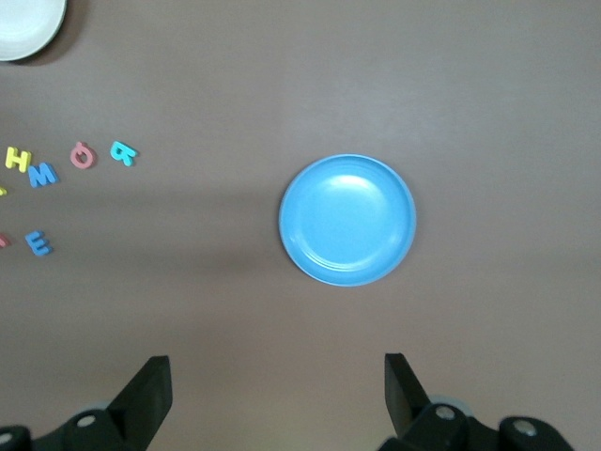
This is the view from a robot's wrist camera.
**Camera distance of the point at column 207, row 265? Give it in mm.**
574 mm or so.

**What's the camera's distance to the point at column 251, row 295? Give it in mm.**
That's 583 mm.

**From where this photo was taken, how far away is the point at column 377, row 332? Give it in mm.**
It's roughly 591 mm from the lens.

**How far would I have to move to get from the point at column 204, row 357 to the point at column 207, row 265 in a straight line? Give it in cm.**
Around 16.2 cm, point to point.

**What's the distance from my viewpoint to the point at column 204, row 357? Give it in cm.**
I'd say 60.7 cm.

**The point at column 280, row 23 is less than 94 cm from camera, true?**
yes

